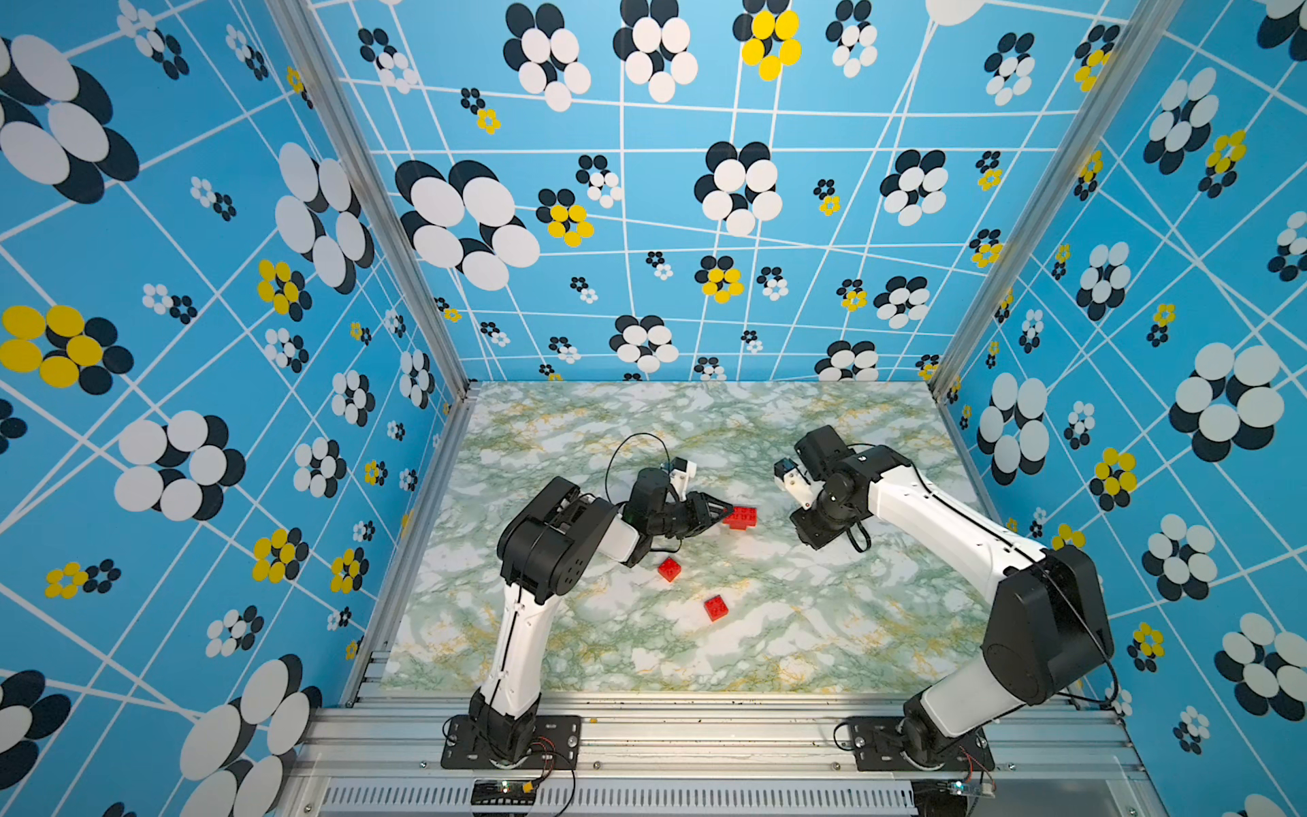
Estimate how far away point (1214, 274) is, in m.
0.64
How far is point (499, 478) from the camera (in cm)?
106.4
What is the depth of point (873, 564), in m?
0.94
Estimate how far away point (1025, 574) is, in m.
0.45
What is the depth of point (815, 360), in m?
1.23
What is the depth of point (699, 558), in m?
0.94
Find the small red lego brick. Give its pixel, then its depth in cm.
(717, 609), 86.3 cm
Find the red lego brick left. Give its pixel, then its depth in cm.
(670, 568), 91.3 cm
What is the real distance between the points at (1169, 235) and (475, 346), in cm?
125.0
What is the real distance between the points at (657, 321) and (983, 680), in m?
0.87
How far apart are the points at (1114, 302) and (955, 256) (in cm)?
29.3
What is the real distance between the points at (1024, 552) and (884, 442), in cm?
66.7
